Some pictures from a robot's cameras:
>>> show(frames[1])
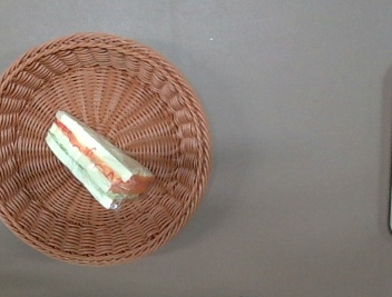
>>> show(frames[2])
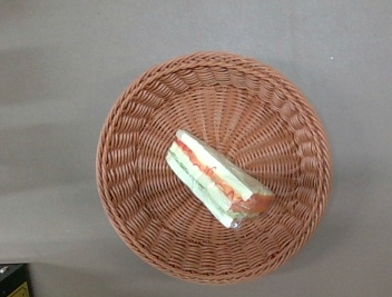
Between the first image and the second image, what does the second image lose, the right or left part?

Right.

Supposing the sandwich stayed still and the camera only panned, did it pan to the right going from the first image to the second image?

No.

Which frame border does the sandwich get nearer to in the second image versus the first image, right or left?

Right.

